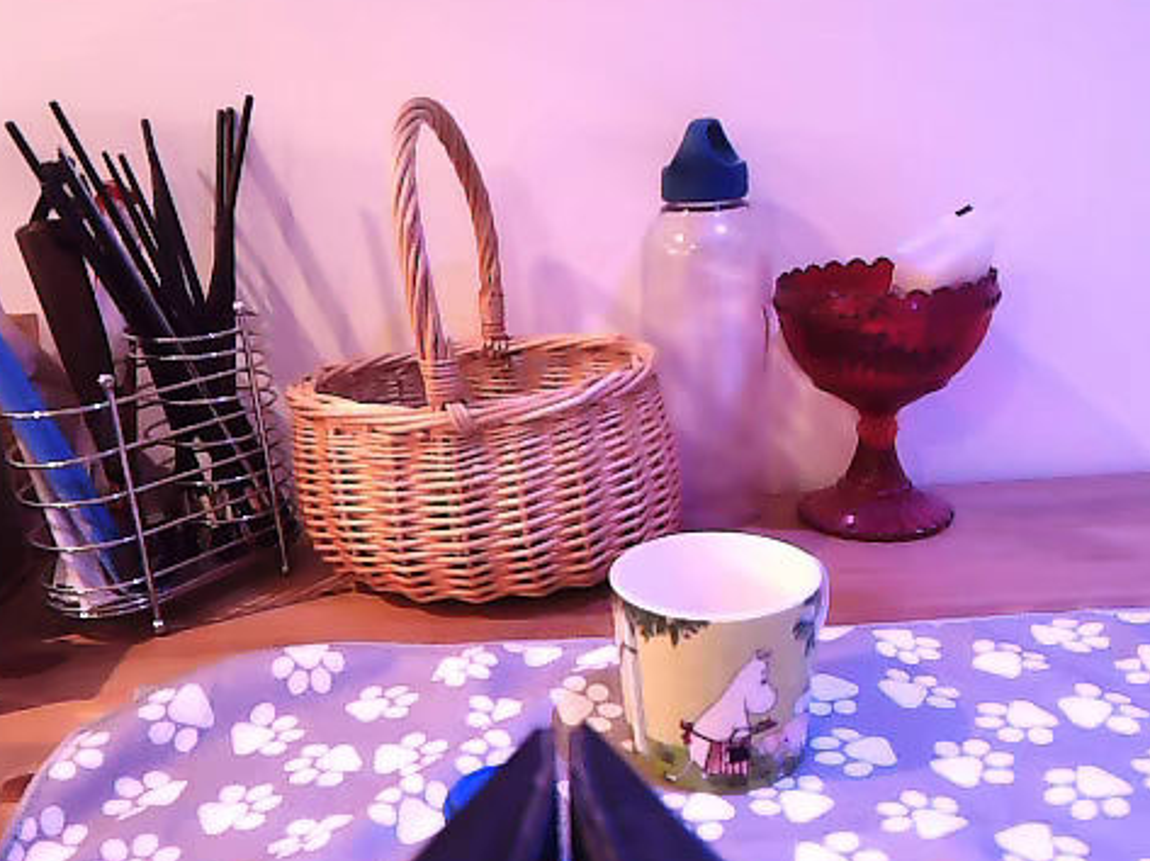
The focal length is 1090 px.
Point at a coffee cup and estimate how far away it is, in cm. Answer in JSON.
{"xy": [718, 660], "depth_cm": 38.3}
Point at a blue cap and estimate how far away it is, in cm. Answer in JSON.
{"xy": [706, 171], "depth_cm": 63.6}
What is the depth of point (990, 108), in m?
0.633
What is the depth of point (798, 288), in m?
0.617
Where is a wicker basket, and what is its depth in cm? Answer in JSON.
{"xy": [485, 468], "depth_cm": 55.1}
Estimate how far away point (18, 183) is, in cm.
70.8
